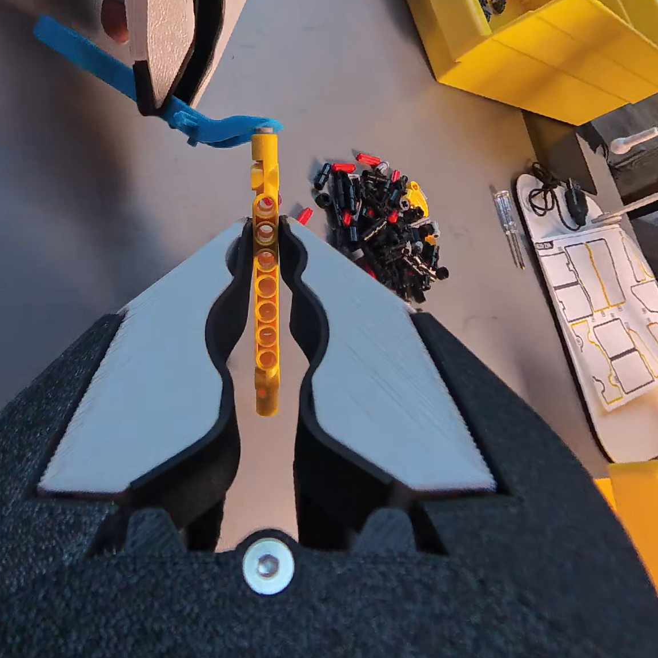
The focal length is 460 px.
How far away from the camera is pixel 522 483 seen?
0.235 feet

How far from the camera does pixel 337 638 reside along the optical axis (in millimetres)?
51

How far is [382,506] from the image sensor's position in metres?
0.071

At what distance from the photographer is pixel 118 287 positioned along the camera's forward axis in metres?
0.153

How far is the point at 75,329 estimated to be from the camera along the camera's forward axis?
0.464 feet

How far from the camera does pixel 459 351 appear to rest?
0.091 metres

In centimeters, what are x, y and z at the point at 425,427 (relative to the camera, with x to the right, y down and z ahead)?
(1.4, 1.5, 7.7)

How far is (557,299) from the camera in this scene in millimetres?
355

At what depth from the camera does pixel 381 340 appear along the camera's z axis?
9.1 cm

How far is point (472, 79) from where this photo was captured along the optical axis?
351 mm

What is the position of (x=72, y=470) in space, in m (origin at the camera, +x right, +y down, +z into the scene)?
(-0.037, 0.020, 0.065)

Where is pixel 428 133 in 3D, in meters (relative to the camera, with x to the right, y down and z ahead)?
(0.068, -0.139, 0.317)
